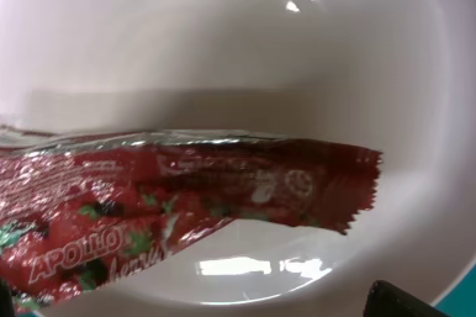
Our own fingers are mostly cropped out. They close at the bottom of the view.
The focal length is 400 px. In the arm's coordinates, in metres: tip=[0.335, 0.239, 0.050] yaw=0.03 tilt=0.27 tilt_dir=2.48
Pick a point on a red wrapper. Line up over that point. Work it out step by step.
Red wrapper: at (93, 204)
Spot straight below the gripper: (207, 242)
Error right in the picture ≈ -0.037 m
Error up in the picture ≈ 0.011 m
Picture right, in the arm's axes = (cos(yaw), sin(yaw)) = (cos(0.03), sin(0.03)) = (1.000, 0.030)
Picture up, in the arm's axes = (-sin(yaw), cos(yaw)) = (-0.030, 1.000)
Move = error right × picture right + error up × picture up = -0.037 × (1.000, 0.030) + 0.011 × (-0.030, 1.000) = (-0.037, 0.010) m
New position = tip + move = (0.335, 0.239) + (-0.037, 0.010) = (0.298, 0.249) m
Distance to move = √((-0.037)² + 0.010²) = 0.038 m
Lined up before moving (within 0.02 m)? 0.038 ≥ 0.02, so no
